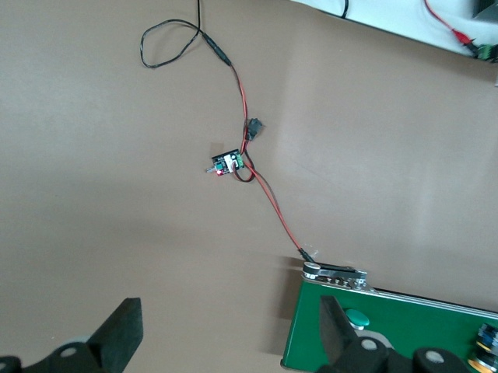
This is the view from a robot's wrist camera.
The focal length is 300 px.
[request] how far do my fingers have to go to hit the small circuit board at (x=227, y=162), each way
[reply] Left 3.2 centimetres, up 7.7 centimetres, forward 36.7 centimetres
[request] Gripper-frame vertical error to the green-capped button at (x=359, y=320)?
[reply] Down 18.0 centimetres
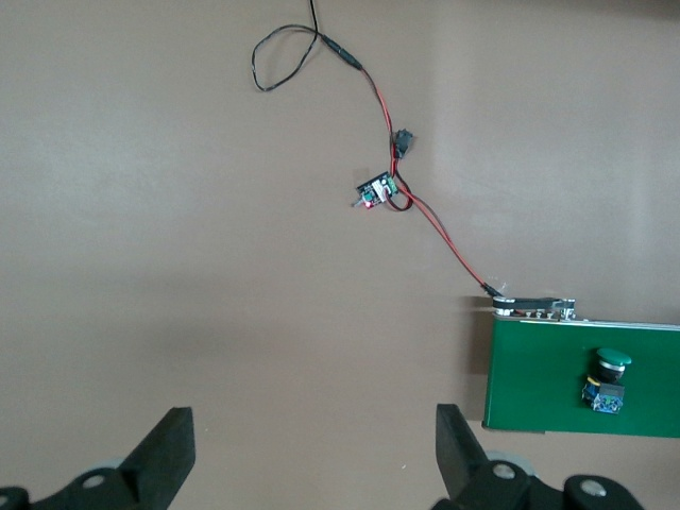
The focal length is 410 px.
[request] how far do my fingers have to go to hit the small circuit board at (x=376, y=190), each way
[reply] Right 5.6 centimetres, up 12.2 centimetres, forward 42.3 centimetres
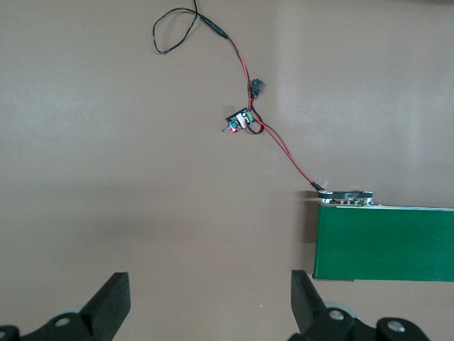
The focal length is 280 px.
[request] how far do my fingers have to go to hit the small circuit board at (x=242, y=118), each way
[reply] Right 3.6 centimetres, up 13.9 centimetres, forward 41.7 centimetres
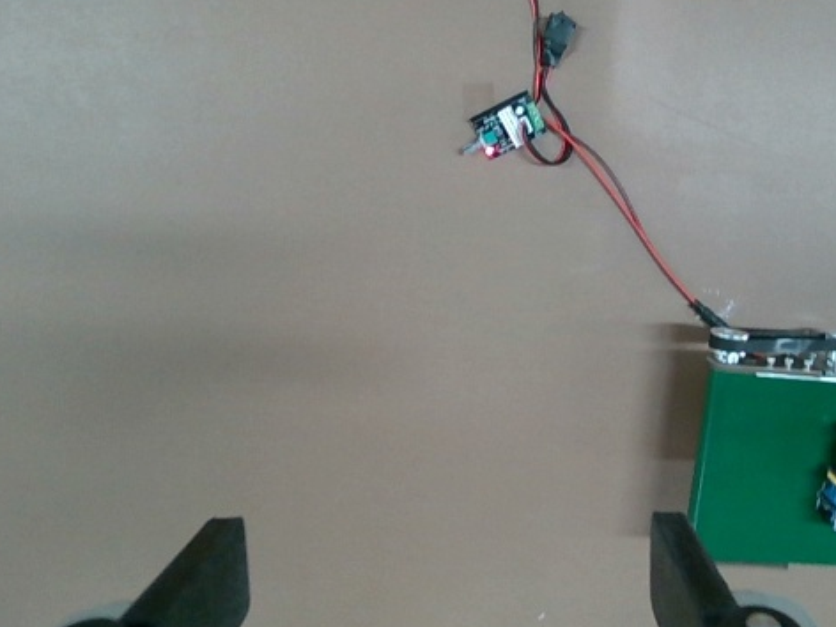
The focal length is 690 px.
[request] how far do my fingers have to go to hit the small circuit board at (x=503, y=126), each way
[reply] Right 1.5 centimetres, up 14.0 centimetres, forward 36.7 centimetres
